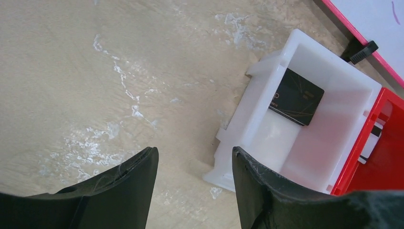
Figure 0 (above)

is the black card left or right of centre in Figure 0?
Right

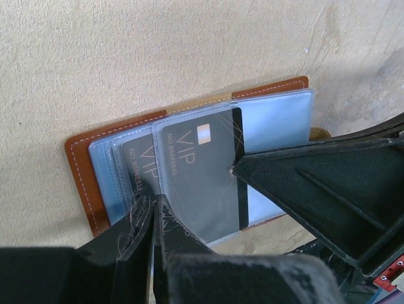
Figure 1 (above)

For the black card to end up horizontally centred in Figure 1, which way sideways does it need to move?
Right

